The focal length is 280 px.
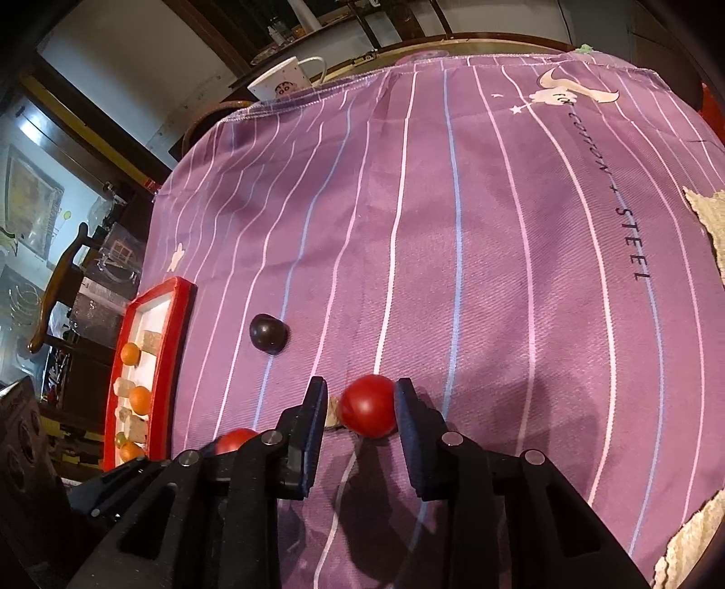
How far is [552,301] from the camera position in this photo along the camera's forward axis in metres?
0.12

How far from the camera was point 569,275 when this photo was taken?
0.12 meters

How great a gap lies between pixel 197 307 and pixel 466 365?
27.3 cm

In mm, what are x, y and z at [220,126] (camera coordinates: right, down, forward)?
(-251, -345, 383)

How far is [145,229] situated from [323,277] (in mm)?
1497

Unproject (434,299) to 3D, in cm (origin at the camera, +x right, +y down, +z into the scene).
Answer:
(4.5, -0.8, 15.9)

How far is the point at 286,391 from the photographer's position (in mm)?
180

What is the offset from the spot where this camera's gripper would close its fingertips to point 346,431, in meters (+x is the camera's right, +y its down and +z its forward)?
(-0.007, 0.031, 0.020)

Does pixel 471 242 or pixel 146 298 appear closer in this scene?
pixel 471 242

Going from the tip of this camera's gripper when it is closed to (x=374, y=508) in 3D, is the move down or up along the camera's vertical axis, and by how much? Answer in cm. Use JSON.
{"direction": "down", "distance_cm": 6.8}

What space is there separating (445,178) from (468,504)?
0.21 m

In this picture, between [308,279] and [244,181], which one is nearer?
[308,279]

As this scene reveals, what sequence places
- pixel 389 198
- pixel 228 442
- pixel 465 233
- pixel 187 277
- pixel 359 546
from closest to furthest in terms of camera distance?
1. pixel 359 546
2. pixel 228 442
3. pixel 465 233
4. pixel 389 198
5. pixel 187 277

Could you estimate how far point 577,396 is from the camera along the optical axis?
0.332 ft

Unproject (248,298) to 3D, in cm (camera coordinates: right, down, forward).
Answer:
(-9.7, -1.3, 23.6)

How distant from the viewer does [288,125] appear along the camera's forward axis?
385 mm

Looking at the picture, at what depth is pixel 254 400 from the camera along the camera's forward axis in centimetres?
19.0

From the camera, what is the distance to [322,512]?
0.437ft

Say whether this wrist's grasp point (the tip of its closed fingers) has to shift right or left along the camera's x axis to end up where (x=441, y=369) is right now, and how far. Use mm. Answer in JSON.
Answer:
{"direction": "right", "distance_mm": 43}

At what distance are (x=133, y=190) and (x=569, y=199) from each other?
5.861 ft

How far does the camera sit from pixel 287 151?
1.086ft

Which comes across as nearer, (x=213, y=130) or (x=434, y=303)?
(x=434, y=303)

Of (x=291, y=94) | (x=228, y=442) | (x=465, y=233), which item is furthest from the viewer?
(x=291, y=94)

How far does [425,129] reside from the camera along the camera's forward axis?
0.22 m

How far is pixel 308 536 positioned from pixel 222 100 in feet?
6.09

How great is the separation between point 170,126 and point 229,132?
153.8cm

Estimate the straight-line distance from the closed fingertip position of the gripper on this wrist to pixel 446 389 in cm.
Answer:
4.5
